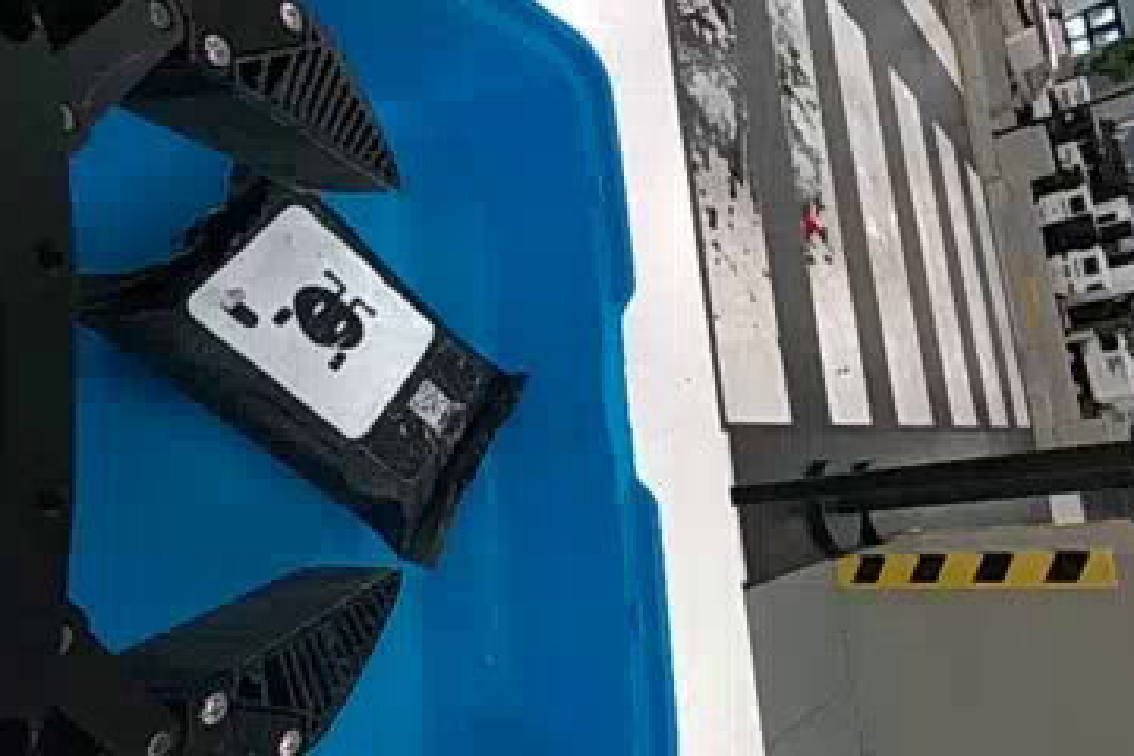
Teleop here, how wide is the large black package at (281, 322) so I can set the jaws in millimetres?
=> approx. 70 mm
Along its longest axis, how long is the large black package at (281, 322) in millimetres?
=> approx. 120 mm
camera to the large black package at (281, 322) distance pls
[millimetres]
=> approx. 213 mm
